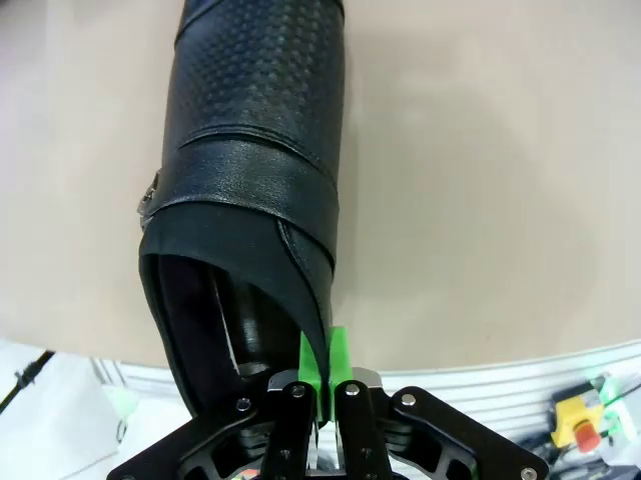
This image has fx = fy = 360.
Give me the range from the camera to the spot at pixel <544, 266>.
Approximately 215 millimeters.
How far is the spot at pixel <343, 151> beyond the spot at pixel <380, 463> as seen from the camera?
Approximately 122 millimeters.
From the camera, how far is the spot at pixel <315, 175>?
Approximately 117 millimeters.
How much distance separates the camera from the spot at pixel <215, 50>?
Approximately 118 millimeters.
please estimate depth for the spot at pixel <283, 201>
Approximately 104 millimeters.
Depth of the spot at pixel <450, 76> from the viewer?
Approximately 174 millimeters.
